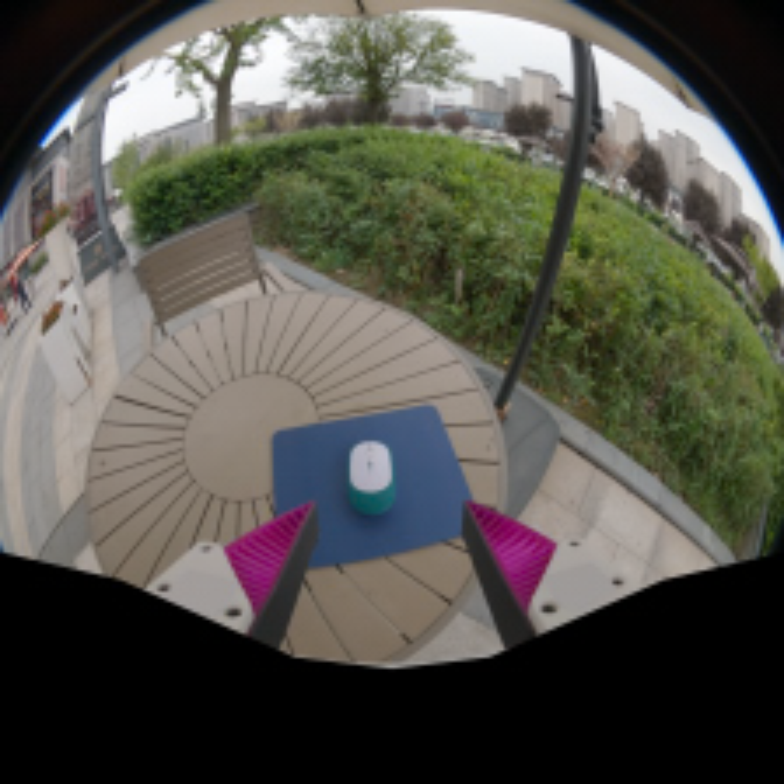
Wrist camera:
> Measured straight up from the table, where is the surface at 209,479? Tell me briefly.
It's 0.0 centimetres up.
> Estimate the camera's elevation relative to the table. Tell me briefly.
It's 38.5 centimetres up.
